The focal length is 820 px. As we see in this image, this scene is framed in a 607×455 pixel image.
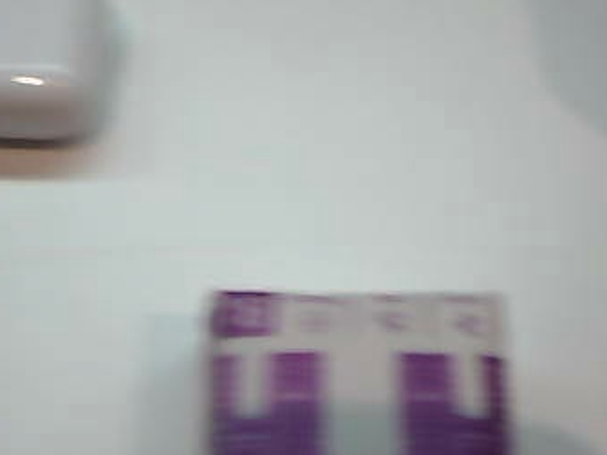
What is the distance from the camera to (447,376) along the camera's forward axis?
14.1 cm

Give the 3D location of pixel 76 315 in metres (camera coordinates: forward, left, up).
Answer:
(0.176, 0.049, -0.019)

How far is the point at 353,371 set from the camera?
0.140 metres

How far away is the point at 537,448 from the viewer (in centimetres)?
17.0

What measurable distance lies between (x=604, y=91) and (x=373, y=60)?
0.060 meters

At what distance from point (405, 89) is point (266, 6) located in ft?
0.148

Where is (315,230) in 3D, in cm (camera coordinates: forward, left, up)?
(19.1, -0.3, -0.1)

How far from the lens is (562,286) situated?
189 millimetres

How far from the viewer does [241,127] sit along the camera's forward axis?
0.204 metres

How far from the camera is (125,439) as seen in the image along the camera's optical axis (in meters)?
0.164

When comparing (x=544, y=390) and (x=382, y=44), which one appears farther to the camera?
(x=382, y=44)

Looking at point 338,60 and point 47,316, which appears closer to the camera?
point 47,316

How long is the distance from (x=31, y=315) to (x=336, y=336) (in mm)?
72

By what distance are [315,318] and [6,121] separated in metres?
0.097

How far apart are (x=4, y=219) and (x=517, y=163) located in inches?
4.87

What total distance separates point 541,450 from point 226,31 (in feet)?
0.424

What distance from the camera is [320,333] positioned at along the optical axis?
143mm

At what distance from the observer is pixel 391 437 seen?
0.134 metres

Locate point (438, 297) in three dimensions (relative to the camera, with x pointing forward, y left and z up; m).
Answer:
(0.150, -0.024, -0.013)

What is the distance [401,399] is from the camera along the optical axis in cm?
13.8

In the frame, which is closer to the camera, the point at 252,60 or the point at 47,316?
the point at 47,316
